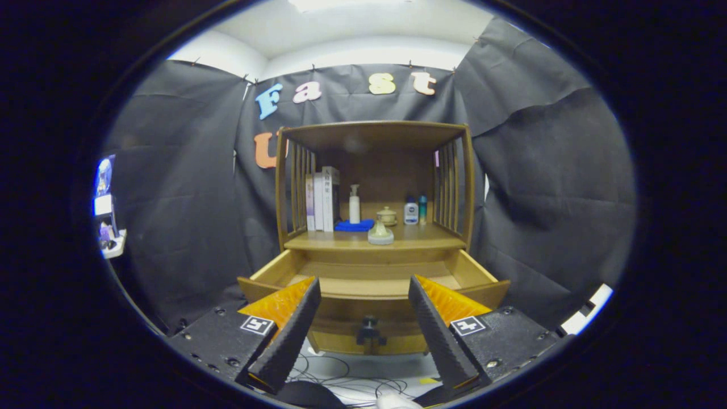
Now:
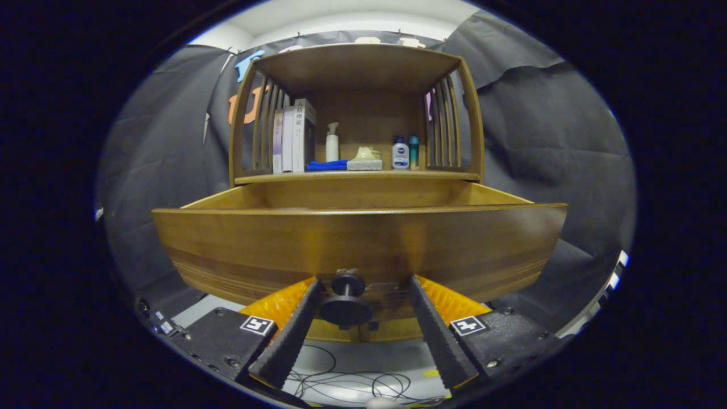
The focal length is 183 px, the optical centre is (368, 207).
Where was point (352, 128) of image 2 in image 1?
[371, 185]
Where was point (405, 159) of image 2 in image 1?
[415, 216]
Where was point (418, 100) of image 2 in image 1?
[428, 158]
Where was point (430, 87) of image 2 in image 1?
[439, 146]
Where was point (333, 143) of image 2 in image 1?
[355, 204]
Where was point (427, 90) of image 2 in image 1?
[436, 148]
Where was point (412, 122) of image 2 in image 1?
[422, 179]
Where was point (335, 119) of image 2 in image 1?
[356, 179]
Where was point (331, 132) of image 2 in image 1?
[354, 193]
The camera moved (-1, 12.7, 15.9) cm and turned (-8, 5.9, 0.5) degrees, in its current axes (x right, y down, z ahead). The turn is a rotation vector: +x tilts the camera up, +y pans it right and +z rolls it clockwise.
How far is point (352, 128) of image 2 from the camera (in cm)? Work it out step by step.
Match in image 1: (371, 185)
Lens distortion: too large to triangulate
Depth by eye ≈ 61.6 cm
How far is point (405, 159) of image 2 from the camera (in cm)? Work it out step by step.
Match in image 1: (415, 216)
Lens distortion: too large to triangulate
Depth by eye ≈ 61.6 cm
